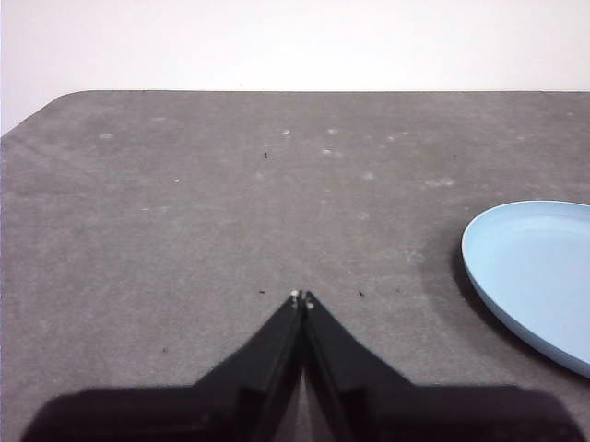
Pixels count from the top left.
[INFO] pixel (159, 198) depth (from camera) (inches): 16.3
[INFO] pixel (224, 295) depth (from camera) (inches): 11.8
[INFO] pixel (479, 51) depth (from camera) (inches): 29.2
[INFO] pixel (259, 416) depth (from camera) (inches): 2.7
